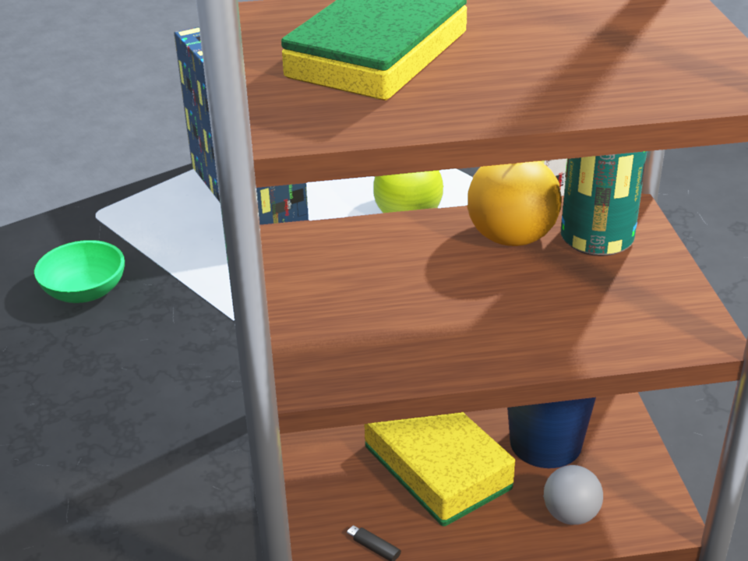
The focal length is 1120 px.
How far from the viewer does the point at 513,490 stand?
0.852 metres

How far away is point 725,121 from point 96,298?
660mm

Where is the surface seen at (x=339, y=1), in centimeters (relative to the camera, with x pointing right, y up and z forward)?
(-2.1, 16.7, 67.0)

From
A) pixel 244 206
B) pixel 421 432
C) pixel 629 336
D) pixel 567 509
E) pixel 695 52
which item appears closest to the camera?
pixel 244 206

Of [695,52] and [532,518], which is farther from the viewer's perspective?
[532,518]

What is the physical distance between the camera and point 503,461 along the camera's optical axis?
0.833 metres

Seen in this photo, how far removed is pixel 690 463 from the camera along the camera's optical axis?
2.932 feet

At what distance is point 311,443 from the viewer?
89.7cm

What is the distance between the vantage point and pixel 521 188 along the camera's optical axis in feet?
2.519

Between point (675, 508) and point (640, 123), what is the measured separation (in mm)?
361

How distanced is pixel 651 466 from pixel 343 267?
0.293 m

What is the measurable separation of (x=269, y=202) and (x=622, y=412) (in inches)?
15.82

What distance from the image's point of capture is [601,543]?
80.9 centimetres

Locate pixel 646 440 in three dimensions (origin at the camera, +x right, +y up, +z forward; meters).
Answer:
(0.217, -0.127, 0.892)

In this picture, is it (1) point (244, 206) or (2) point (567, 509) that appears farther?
(2) point (567, 509)

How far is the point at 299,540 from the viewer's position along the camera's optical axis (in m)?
0.817

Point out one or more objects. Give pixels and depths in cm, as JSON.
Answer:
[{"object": "plug", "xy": [374, 543], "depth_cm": 80.4}, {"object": "bowl", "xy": [80, 271], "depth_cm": 111.5}]

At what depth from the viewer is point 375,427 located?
0.866 meters
